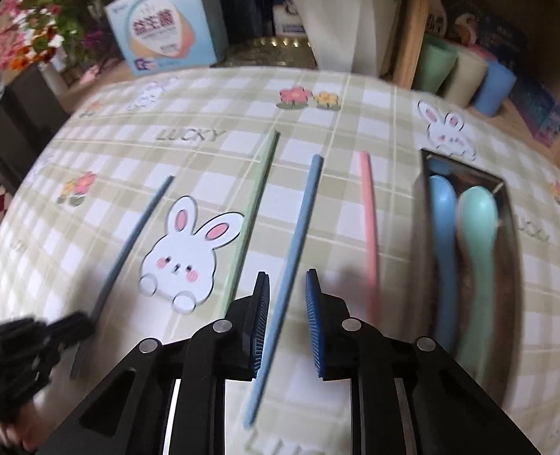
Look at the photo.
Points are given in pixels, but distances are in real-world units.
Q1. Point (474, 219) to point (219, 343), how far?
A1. Roughly 7.6 in

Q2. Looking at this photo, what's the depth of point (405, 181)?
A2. Roughly 7.8 in

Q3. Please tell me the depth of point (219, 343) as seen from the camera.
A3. Roughly 2.8 in

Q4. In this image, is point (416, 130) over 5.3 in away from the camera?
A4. Yes

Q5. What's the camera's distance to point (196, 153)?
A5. Roughly 9.2 in

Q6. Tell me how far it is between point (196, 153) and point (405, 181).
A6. Roughly 8.2 in

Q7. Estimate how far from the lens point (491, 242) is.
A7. Roughly 5.3 in

